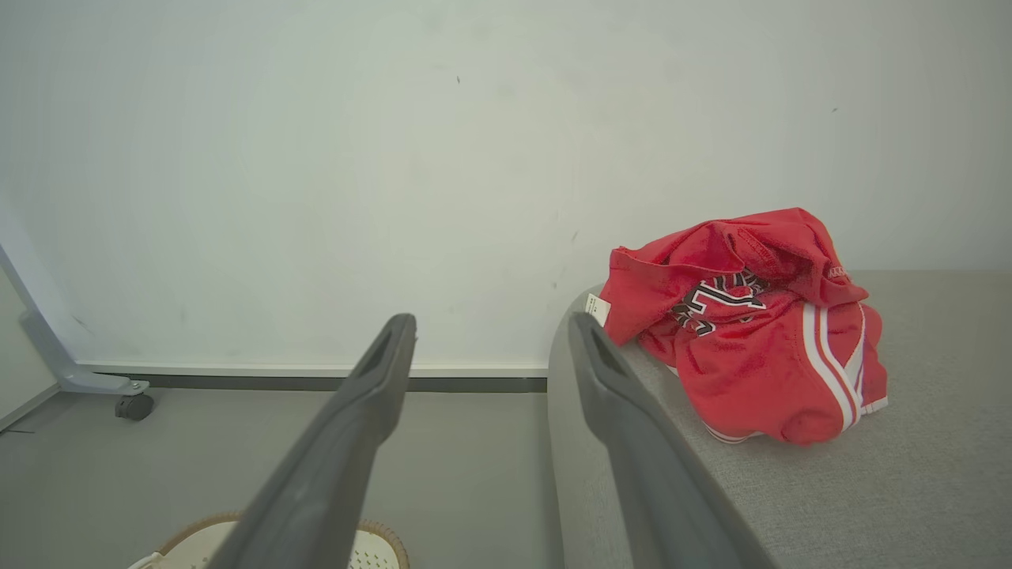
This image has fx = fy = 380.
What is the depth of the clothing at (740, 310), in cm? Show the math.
Actual size ~ 15.6 cm
Edges: (726, 220), (760, 433)
Size in the image = sqrt((760 - 726)**2 + (433 - 220)**2) = 216 px
Distance from the camera = focal length * actual size / size in the image = 380 * 15.6 / 216 = 27.4 cm
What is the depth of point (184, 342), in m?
0.80
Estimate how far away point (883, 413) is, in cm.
27.8
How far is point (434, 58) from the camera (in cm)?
54.4
